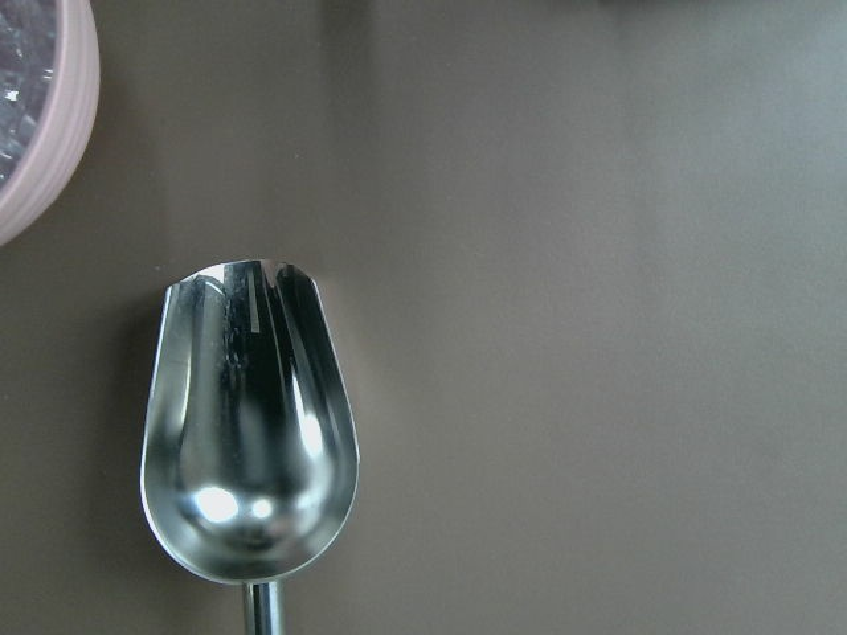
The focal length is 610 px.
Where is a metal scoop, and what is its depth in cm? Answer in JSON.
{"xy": [252, 455], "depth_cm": 29.0}
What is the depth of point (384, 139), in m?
0.309
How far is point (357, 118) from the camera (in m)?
0.308
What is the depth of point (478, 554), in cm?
32.3
